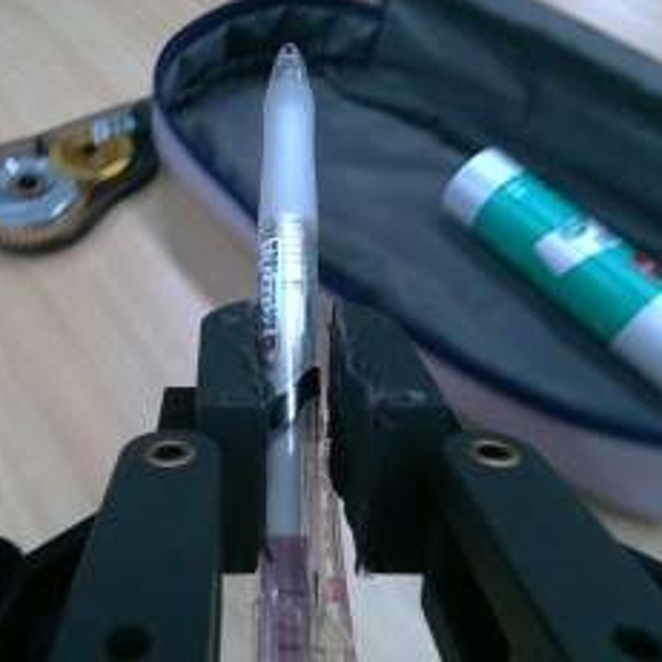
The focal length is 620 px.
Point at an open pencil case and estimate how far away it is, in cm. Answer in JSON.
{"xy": [554, 416], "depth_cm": 14.8}
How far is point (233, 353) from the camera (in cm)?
8.7
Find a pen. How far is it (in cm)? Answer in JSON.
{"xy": [285, 190], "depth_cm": 12.7}
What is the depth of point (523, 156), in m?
0.231
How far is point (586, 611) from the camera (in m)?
0.050
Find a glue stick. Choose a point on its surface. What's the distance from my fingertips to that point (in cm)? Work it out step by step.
Where the fingertips would meet: pixel (291, 366), depth ~ 11.2 cm
Glue stick: pixel (594, 273), depth ~ 18.3 cm
Forward = object depth - fingertip depth = 18.3 - 11.2 = 7.1 cm
Right of the fingertips ~ 9.6 cm
Down from the fingertips ~ -2.2 cm
Total distance = sqrt(forward**2 + right**2 + down**2) = sqrt(7.1**2 + 9.6**2 + (-2.2)**2) = 12.1 cm
